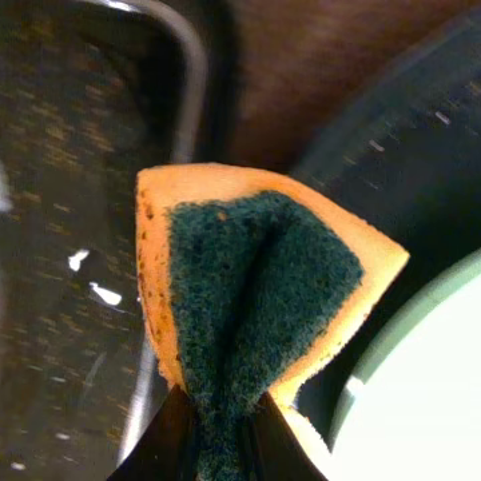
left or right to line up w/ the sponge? right
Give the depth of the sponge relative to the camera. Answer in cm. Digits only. 8
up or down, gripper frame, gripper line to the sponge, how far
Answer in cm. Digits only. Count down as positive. -3
